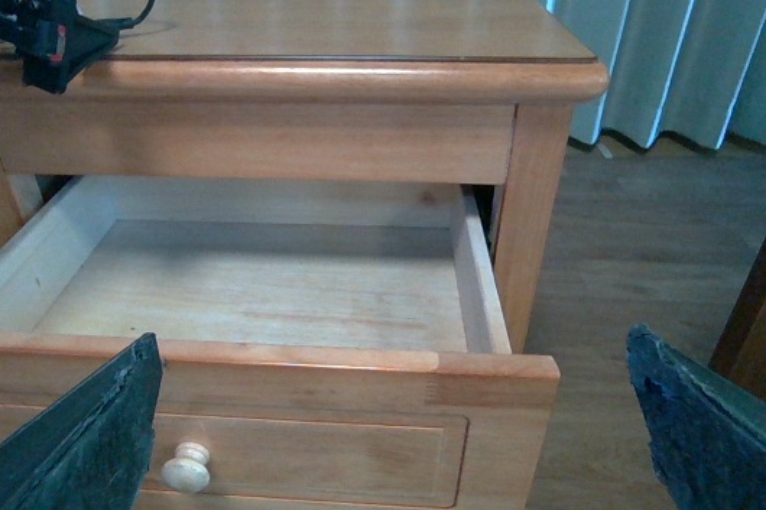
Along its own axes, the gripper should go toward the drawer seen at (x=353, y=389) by 1 millimeter left and 142 millimeters down.
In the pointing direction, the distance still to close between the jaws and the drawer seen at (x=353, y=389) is 125 millimeters.
